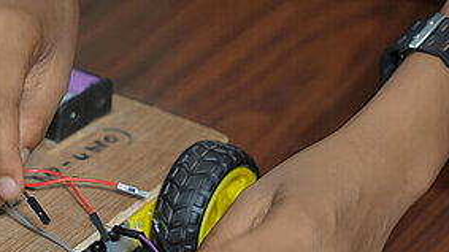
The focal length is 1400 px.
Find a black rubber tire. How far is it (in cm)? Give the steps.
Location: (192, 194)
Opposite edges: (161, 249), (222, 143)
Span in pixels = √((222 − 161)² + (249 − 143)²) = 122 px
True span ≈ 5.9 cm
Distance from the camera = focal length × true span / span in pixels = 1400 × 5.9 / 122 = 67.7 cm
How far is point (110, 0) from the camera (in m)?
0.942
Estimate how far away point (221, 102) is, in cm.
83.2
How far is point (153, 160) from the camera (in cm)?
73.4
